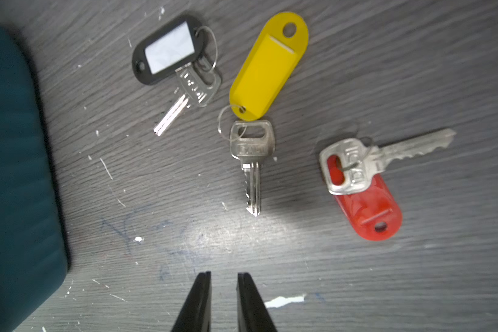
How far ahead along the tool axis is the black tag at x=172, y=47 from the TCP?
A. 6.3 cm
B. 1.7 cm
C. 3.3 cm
A
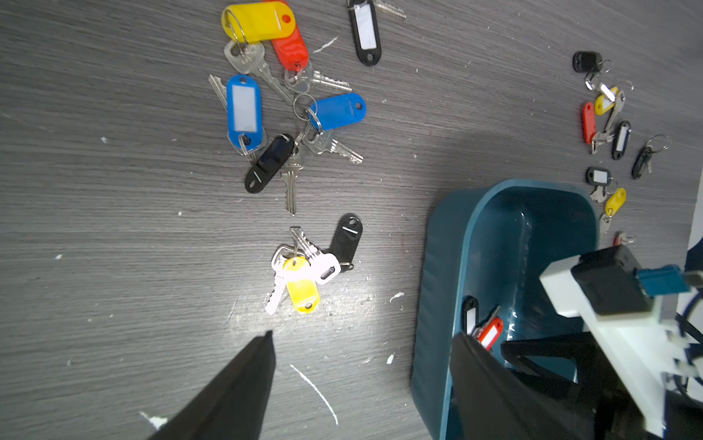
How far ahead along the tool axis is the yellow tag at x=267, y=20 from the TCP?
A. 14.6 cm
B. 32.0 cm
A
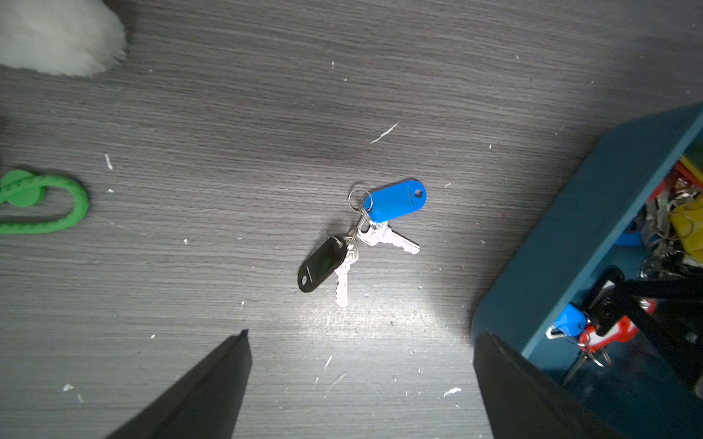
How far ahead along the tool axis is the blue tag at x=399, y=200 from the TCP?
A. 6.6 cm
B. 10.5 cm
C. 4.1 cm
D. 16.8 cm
B
